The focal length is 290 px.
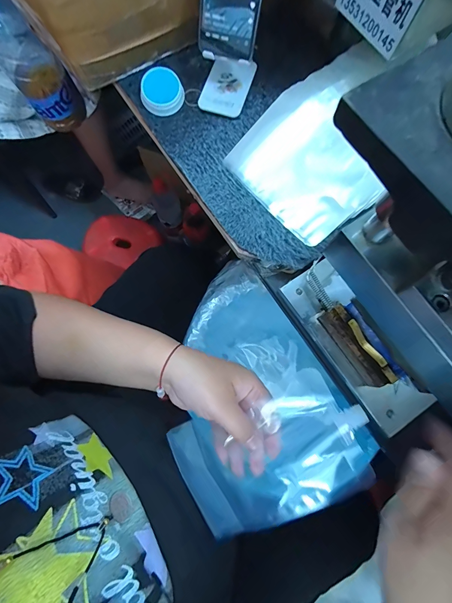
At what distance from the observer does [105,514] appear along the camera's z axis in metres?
0.25

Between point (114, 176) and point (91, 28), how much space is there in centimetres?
88.3

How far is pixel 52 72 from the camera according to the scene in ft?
1.89

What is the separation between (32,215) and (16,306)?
987mm

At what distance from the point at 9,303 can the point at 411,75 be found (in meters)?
0.39

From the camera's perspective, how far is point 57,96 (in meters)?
0.57

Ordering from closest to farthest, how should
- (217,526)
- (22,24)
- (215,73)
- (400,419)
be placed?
1. (217,526)
2. (400,419)
3. (215,73)
4. (22,24)

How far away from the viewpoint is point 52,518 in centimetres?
22.2

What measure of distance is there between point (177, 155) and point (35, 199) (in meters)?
0.91

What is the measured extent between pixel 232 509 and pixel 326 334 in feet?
0.74

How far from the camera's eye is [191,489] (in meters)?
0.32

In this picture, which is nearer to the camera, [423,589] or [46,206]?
[423,589]

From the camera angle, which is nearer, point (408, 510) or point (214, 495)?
point (408, 510)

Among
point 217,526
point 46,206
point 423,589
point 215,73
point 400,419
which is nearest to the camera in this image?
point 423,589

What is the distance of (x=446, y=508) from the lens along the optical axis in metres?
0.21

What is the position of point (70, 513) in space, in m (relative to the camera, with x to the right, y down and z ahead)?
(-0.124, 0.168, 0.232)

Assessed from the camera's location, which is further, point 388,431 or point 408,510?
point 388,431

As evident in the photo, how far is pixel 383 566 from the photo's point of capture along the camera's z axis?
217mm

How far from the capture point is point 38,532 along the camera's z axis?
21.1 centimetres

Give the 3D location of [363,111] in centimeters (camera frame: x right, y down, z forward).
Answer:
(5.5, -7.6, 11.6)

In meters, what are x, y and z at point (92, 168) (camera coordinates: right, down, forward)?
(-0.485, -0.482, 1.062)

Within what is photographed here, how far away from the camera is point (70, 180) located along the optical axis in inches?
42.10

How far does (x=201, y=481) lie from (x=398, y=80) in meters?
0.36
